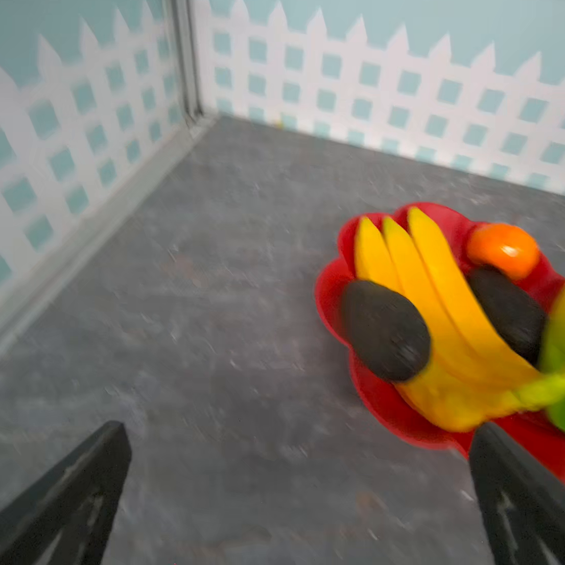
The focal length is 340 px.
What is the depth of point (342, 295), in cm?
30.0
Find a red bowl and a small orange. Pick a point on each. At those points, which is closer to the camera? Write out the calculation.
Red bowl: at (558, 451), depth: about 22.9 cm
Small orange: at (503, 246), depth: about 32.2 cm
Comparison: 22.9 < 32.2
Closer to the camera: red bowl
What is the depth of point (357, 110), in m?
0.562
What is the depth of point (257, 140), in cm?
53.3
